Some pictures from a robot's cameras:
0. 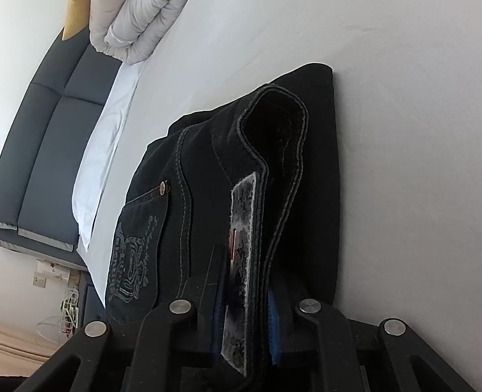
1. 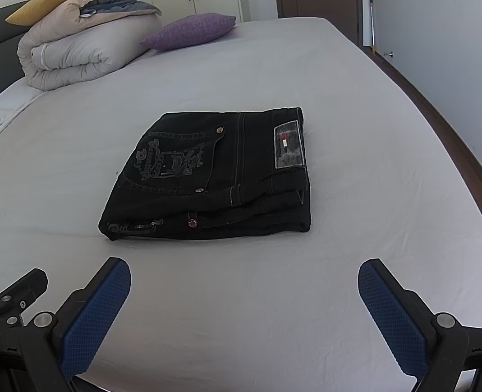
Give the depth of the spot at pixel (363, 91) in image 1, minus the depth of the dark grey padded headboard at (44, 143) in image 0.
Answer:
-0.88 meters
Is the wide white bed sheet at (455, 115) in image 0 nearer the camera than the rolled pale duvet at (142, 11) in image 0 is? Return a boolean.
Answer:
true
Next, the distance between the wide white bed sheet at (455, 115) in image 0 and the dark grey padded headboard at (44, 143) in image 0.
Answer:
1.82 meters
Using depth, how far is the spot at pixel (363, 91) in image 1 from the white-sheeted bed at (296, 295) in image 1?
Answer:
0.42 meters
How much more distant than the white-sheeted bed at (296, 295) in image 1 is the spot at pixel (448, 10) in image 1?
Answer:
0.72 meters
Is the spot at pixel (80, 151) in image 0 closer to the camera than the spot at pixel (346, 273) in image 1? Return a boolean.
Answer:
false
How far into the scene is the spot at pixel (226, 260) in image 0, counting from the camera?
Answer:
0.11 meters
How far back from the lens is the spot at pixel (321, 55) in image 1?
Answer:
0.68 meters
